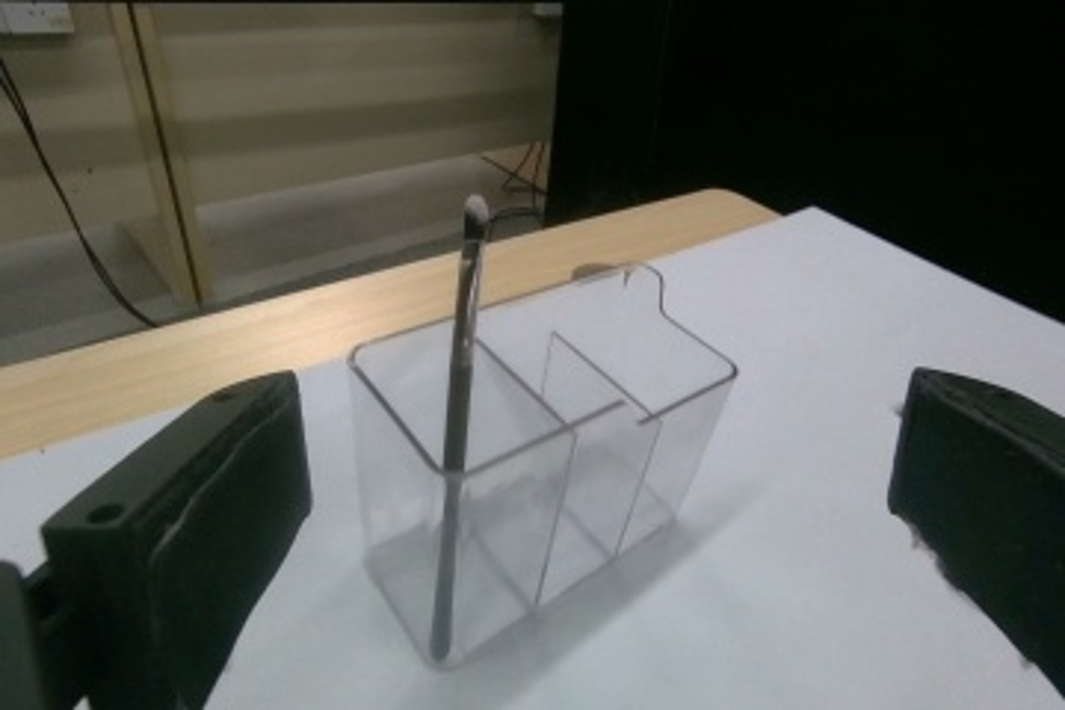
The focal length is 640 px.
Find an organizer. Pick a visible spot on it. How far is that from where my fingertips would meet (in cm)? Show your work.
Where the fingertips would meet: pixel (588, 397), depth ≈ 11.4 cm
Organizer: pixel (599, 383), depth ≈ 23.2 cm
Forward = object depth − fingertip depth = 23.2 − 11.4 = 11.8 cm
Right of the fingertips ≈ 1.4 cm
Down from the fingertips ≈ 0.3 cm
Distance = √(forward² + right² + down²) = √(11.8² + 1.4² + 0.3²) = 11.9 cm
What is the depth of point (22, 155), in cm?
106.1
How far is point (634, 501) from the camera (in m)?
0.236
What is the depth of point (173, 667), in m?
0.062
